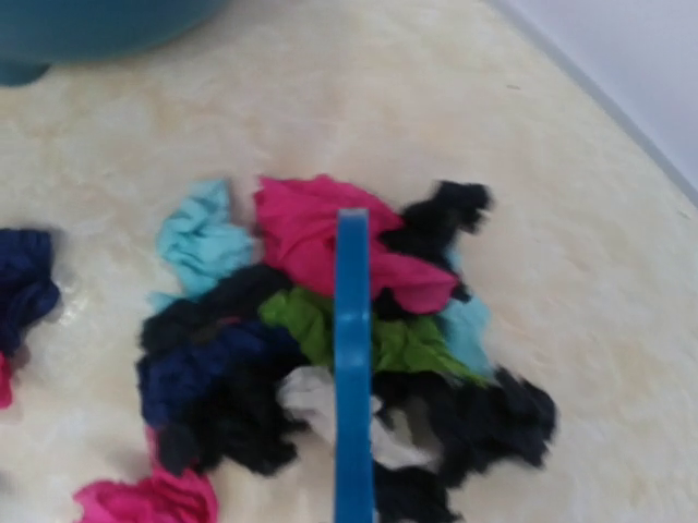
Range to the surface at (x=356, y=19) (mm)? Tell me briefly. About 313 millimetres from the camera.
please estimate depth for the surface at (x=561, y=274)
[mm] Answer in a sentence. That's 322 millimetres.
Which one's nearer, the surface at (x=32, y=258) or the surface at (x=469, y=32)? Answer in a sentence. The surface at (x=32, y=258) is nearer the lens.
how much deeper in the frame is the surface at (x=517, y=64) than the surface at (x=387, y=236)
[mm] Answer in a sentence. That's about 111 millimetres.
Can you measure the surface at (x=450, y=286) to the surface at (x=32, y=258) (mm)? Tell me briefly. About 164 millimetres apart.
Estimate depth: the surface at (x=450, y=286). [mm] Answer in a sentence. That's 218 millimetres.
